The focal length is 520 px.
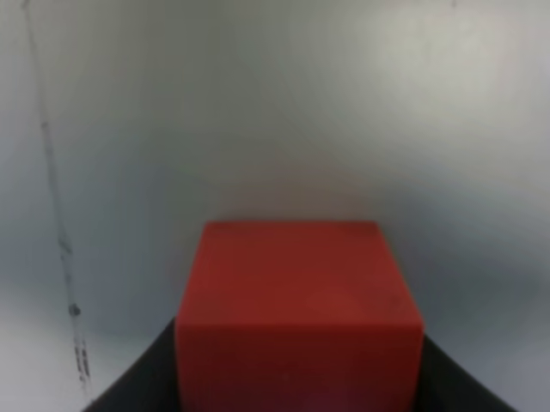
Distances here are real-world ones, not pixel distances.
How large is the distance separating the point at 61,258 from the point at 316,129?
0.244ft

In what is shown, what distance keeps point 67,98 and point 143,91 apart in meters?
0.018

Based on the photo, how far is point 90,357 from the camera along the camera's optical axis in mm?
148

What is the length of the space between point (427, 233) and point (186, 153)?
6.0cm

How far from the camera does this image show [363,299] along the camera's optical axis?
0.093m

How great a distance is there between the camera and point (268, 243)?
11.3 cm

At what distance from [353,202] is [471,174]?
0.089 feet

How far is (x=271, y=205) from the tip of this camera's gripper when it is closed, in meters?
0.032

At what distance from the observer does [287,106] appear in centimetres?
11.6

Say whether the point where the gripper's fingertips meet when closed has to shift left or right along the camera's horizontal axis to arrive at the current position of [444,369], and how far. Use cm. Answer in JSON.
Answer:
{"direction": "right", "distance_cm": 2.6}

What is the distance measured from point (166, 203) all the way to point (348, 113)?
4.9 cm

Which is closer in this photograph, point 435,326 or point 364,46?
point 364,46

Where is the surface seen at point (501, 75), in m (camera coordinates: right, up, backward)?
(0.047, 0.028, -0.112)

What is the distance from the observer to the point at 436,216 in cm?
12.4

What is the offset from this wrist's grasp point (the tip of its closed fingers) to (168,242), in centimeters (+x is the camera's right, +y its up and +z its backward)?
(-3.2, 2.2, -0.9)

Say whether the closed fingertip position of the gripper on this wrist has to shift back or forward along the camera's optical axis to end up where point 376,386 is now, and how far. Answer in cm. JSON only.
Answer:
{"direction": "back", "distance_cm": 3.3}

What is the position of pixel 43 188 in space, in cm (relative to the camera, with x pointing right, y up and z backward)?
(-5.8, 0.5, -12.9)

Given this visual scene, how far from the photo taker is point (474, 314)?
0.436 ft

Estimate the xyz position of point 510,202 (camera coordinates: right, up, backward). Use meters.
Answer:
(0.053, 0.002, -0.120)

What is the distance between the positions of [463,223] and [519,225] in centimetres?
1.2

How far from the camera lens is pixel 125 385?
9.0 cm

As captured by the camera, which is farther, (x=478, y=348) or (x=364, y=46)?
(x=478, y=348)

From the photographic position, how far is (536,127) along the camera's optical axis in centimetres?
11.5

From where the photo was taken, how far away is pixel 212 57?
0.368ft
